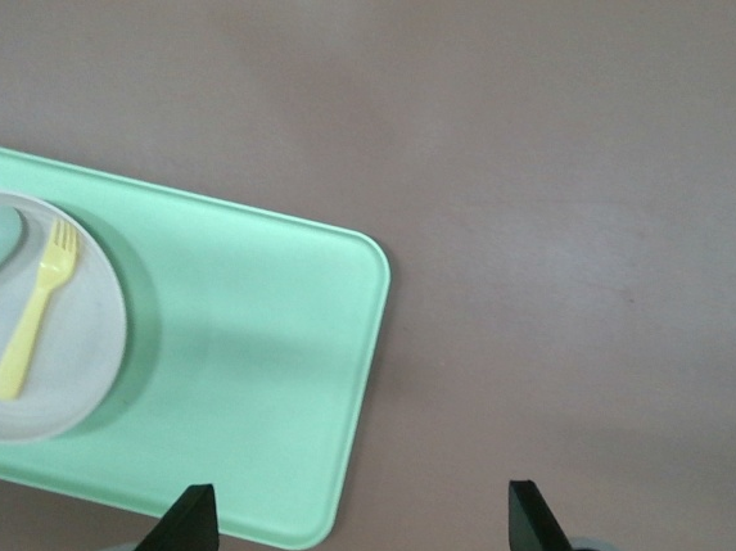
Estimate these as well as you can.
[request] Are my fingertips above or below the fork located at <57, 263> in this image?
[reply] Below.
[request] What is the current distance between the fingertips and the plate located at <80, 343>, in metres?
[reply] 0.342 metres.
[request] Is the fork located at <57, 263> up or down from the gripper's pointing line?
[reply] Up.
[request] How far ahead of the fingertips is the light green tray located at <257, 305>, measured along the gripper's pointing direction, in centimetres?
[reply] 23.8 centimetres.
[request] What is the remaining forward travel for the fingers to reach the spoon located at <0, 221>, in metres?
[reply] 0.226 metres.
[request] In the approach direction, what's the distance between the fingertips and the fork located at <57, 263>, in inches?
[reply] 9.2 inches.
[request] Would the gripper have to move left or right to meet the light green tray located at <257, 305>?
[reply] Left.
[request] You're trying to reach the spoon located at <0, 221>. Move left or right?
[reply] Left.
